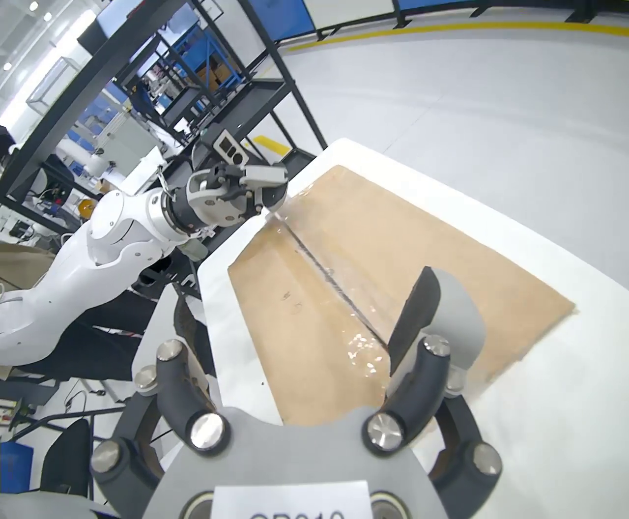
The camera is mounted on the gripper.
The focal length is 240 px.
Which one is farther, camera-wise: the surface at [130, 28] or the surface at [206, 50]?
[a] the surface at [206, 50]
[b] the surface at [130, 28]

a

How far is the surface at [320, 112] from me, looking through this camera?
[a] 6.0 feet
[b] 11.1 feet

a

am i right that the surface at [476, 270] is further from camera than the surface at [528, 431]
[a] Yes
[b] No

b

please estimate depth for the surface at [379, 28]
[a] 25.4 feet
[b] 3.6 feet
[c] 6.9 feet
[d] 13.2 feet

c

